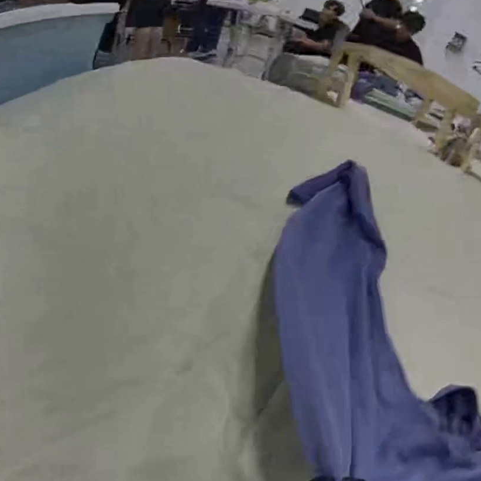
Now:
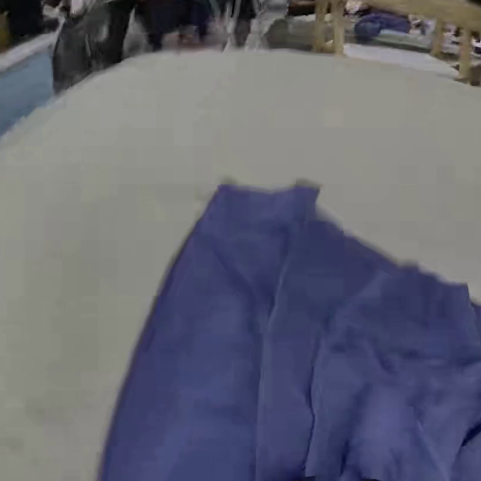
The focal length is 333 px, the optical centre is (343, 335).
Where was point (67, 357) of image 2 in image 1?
[215, 320]
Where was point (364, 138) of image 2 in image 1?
[388, 206]
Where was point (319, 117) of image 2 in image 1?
hidden
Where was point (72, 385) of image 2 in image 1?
[227, 342]
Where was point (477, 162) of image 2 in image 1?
[460, 239]
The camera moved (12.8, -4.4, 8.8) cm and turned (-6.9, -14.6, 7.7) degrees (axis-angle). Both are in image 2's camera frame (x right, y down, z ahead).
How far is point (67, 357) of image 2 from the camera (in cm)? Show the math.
In image 1: (215, 320)
Lens distortion: too large to triangulate
Estimated depth: about 15.2 cm
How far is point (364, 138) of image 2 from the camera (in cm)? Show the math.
In image 1: (388, 206)
Lens distortion: too large to triangulate
Estimated depth: about 32.9 cm
